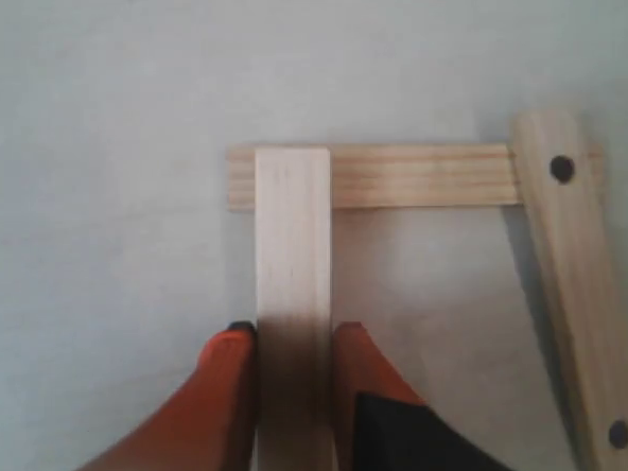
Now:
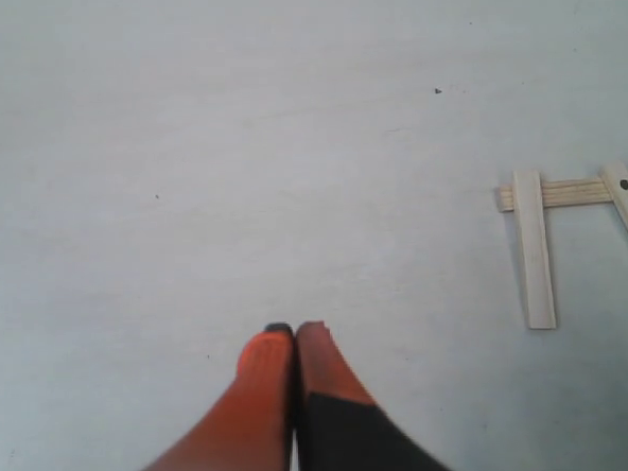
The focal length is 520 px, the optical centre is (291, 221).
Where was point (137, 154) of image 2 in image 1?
out of view
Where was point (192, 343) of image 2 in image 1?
out of view
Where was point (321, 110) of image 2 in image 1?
out of view
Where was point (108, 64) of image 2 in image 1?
out of view
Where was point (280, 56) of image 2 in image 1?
out of view
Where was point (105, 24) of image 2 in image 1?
out of view
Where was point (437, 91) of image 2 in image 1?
out of view
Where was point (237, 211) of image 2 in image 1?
out of view
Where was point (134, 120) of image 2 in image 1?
out of view
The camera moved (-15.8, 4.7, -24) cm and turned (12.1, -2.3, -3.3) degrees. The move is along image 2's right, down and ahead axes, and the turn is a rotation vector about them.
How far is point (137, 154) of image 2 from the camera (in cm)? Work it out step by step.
Same point in image 1: out of view, so can't triangulate
Depth ≈ 35.7 cm
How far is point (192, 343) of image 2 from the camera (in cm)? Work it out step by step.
Same point in image 1: out of view, so can't triangulate
Depth ≈ 32.3 cm
